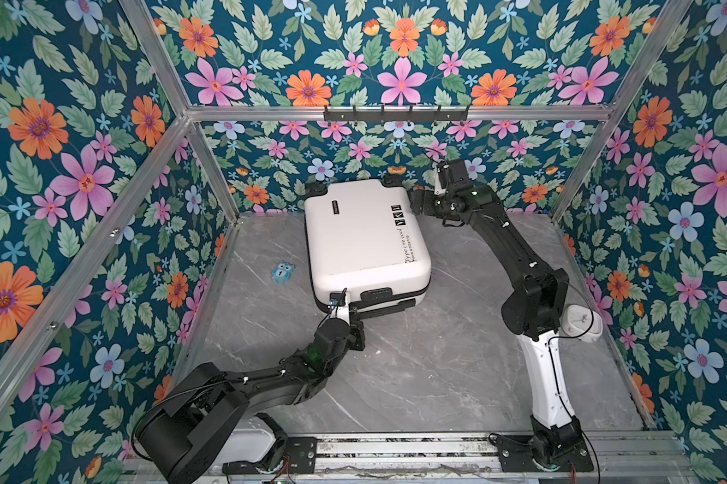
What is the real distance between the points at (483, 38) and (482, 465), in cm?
98.1
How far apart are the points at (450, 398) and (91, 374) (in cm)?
77.6
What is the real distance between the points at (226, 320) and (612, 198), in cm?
117.0
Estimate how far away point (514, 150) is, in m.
1.07
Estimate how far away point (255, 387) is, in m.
0.51
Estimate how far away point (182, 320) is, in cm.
96.7
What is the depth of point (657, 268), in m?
0.83
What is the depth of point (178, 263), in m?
0.96
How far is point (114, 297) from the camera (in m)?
0.73
